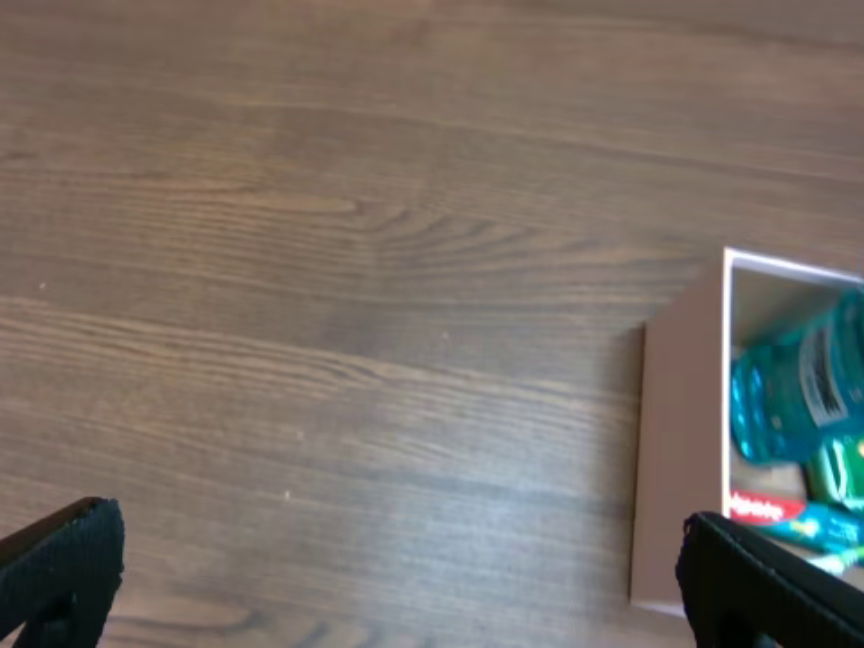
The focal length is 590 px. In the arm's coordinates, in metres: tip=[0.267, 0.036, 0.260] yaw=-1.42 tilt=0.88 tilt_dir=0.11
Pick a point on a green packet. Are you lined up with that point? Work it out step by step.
Green packet: pixel (861, 474)
Where the gripper would land if lowered vertically: (366, 569)
Error right in the picture: about 0.294 m
Error up in the picture: about 0.056 m
Picture right, in the arm's axes = (cos(yaw), sin(yaw)) = (cos(-1.42), sin(-1.42)) = (0.150, -0.989)
Picture up, in the arm's axes = (-sin(yaw), cos(yaw)) = (0.989, 0.150)
Move = error right * picture right + error up * picture up = 0.294 * (0.150, -0.989) + 0.056 * (0.989, 0.150) = (0.099, -0.282) m
Goal = tip + move = (0.267, 0.036) + (0.099, -0.282) = (0.366, -0.246) m
Length of the move = sqrt(0.099^2 + (-0.282)^2) = 0.299 m
Lined up (within 0.02 m)? 0.299 >= 0.02, so no
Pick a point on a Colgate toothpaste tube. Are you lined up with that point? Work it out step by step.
Colgate toothpaste tube: pixel (814, 524)
Where the gripper would land if lowered vertically: (366, 569)
Error right in the picture: about 0.265 m
Error up in the picture: about 0.027 m
Picture right, in the arm's axes = (cos(yaw), sin(yaw)) = (cos(-1.42), sin(-1.42)) = (0.150, -0.989)
Picture up, in the arm's axes = (-sin(yaw), cos(yaw)) = (0.989, 0.150)
Move = error right * picture right + error up * picture up = 0.265 * (0.150, -0.989) + 0.027 * (0.989, 0.150) = (0.066, -0.258) m
Goal = tip + move = (0.267, 0.036) + (0.066, -0.258) = (0.333, -0.222) m
Length of the move = sqrt(0.066^2 + (-0.258)^2) = 0.266 m
Lined up (within 0.02 m)? 0.266 >= 0.02, so no
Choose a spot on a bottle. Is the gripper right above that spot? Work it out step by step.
Bottle: pixel (854, 375)
Where the gripper would land if lowered vertically: (366, 569)
Error right in the picture: about 0.232 m
Error up in the picture: about 0.087 m
Picture right, in the arm's axes = (cos(yaw), sin(yaw)) = (cos(-1.42), sin(-1.42)) = (0.150, -0.989)
Picture up, in the arm's axes = (-sin(yaw), cos(yaw)) = (0.989, 0.150)
Move = error right * picture right + error up * picture up = 0.232 * (0.150, -0.989) + 0.087 * (0.989, 0.150) = (0.121, -0.216) m
Goal = tip + move = (0.267, 0.036) + (0.121, -0.216) = (0.388, -0.180) m
Length of the move = sqrt(0.121^2 + (-0.216)^2) = 0.248 m
Lined up (within 0.02 m)? 0.248 >= 0.02, so no
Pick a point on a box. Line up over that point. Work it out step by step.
Box: pixel (758, 294)
Where the gripper would land if lowered vertically: (366, 569)
Error right in the picture: about 0.224 m
Error up in the picture: about 0.151 m
Picture right, in the arm's axes = (cos(yaw), sin(yaw)) = (cos(-1.42), sin(-1.42)) = (0.150, -0.989)
Picture up, in the arm's axes = (-sin(yaw), cos(yaw)) = (0.989, 0.150)
Move = error right * picture right + error up * picture up = 0.224 * (0.150, -0.989) + 0.151 * (0.989, 0.150) = (0.183, -0.199) m
Goal = tip + move = (0.267, 0.036) + (0.183, -0.199) = (0.450, -0.163) m
Length of the move = sqrt(0.183^2 + (-0.199)^2) = 0.270 m
Lined up before moving (within 0.02 m)? 0.270 >= 0.02, so no
